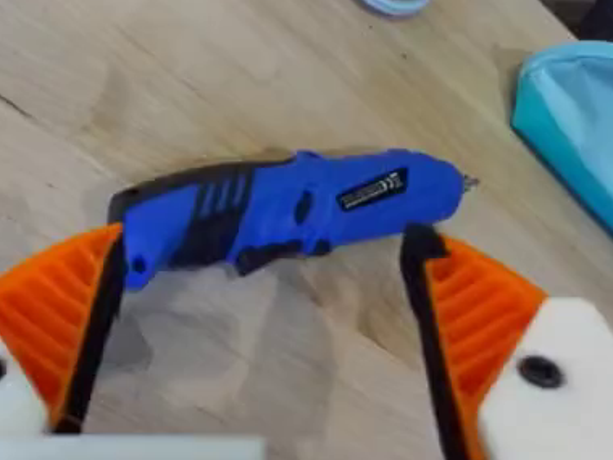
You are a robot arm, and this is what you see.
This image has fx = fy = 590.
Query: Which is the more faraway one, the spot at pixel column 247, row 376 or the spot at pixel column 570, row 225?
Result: The spot at pixel column 570, row 225.
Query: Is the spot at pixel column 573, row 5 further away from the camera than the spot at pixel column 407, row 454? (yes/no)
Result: Yes.
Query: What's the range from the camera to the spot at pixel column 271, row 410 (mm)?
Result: About 299 mm.
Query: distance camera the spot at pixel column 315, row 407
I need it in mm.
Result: About 312 mm.
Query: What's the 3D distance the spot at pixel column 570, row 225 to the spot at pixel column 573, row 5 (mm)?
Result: About 1634 mm.
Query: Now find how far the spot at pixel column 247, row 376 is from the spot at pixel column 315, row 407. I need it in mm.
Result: About 43 mm.
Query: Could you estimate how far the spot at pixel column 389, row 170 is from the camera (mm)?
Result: About 305 mm.
